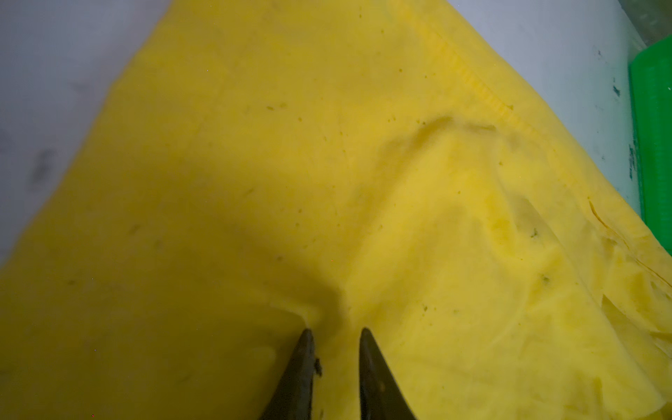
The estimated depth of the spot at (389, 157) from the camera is 11.3 centimetres.
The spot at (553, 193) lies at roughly 18.6 centimetres from the camera.
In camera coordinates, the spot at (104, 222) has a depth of 7.3 centimetres.
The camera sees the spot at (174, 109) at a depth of 8.1 centimetres.
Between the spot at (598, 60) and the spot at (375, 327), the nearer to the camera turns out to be the spot at (375, 327).
